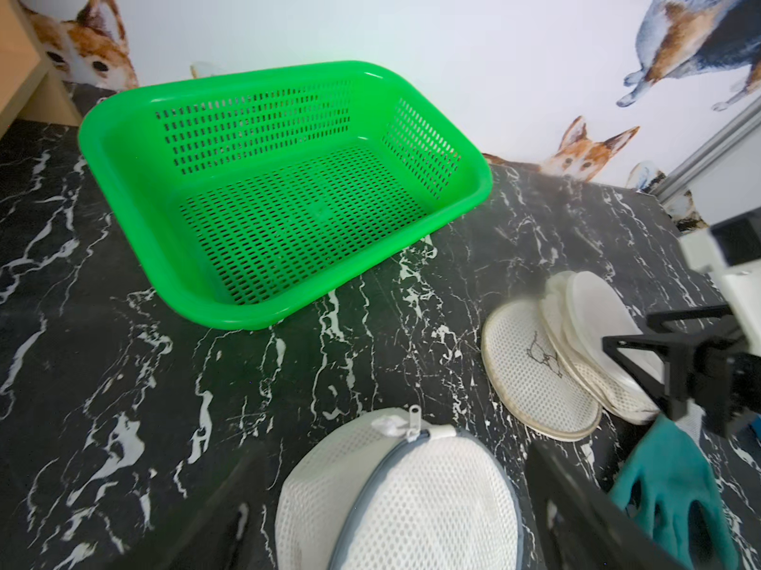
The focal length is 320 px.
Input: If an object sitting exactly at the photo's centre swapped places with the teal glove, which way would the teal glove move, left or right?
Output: left
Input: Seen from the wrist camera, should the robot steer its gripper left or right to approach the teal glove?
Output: right
